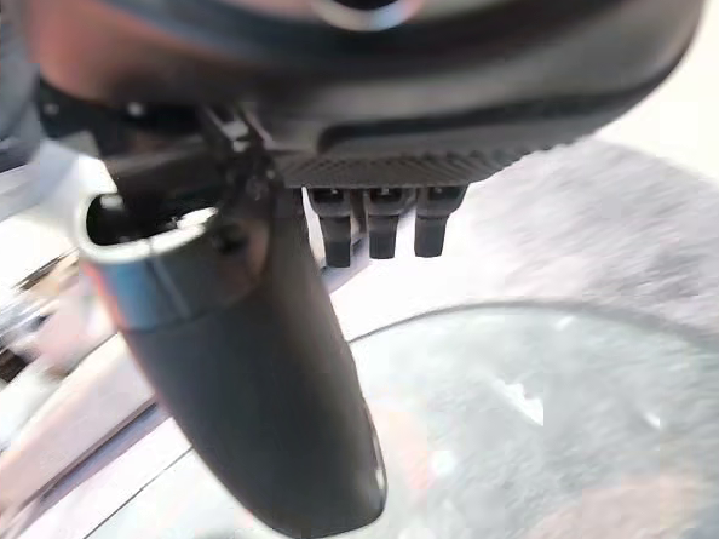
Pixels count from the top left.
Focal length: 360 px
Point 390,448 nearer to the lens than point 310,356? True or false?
false
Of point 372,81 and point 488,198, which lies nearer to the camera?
point 372,81
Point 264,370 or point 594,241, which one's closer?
point 264,370
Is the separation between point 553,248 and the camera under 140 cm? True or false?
true
